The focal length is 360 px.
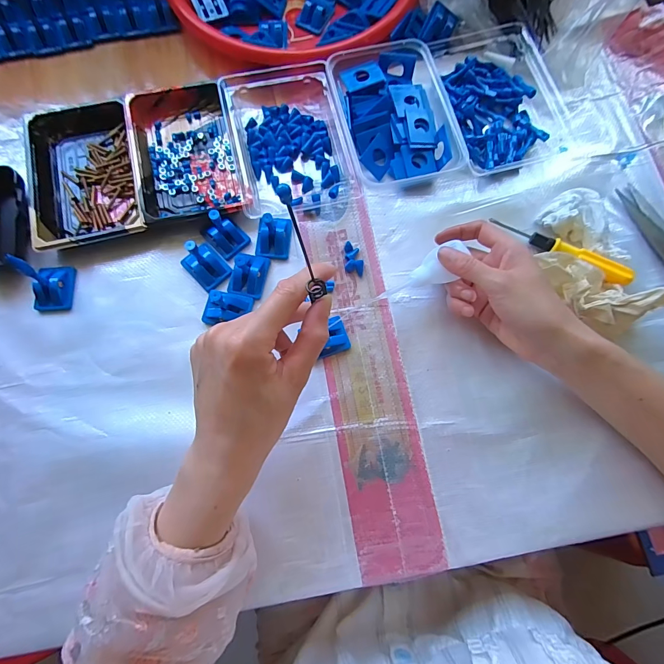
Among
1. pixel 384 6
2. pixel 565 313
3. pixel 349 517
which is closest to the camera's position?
pixel 565 313

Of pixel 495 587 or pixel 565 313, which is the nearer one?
pixel 565 313

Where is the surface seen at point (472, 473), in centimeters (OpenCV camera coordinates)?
(12.6, 12.7, 32.3)

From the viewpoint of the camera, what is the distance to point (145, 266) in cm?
37.0

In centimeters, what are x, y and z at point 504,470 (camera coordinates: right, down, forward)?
(15.5, 12.5, 32.5)

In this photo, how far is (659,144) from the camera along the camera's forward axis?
0.408 meters

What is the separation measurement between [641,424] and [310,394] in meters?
0.275

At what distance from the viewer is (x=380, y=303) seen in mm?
360

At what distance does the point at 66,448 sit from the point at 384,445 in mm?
282

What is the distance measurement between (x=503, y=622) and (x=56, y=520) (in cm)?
41.0

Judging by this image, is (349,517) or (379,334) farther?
(379,334)

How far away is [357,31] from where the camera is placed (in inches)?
16.15

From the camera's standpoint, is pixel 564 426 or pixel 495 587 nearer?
pixel 564 426

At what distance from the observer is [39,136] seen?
1.287ft

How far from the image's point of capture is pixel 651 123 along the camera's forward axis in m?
0.416

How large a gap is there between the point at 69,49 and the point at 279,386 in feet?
1.693

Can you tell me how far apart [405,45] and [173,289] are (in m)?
0.365

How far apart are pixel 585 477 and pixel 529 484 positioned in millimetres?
52

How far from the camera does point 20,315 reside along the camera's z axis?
1.164ft

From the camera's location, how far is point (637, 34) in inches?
16.69

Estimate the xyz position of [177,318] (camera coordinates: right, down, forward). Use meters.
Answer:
(-0.153, -0.014, 0.357)

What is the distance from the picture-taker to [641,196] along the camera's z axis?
0.387m

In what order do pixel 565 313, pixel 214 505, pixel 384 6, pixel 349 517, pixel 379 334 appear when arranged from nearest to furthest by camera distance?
pixel 214 505 → pixel 565 313 → pixel 349 517 → pixel 379 334 → pixel 384 6
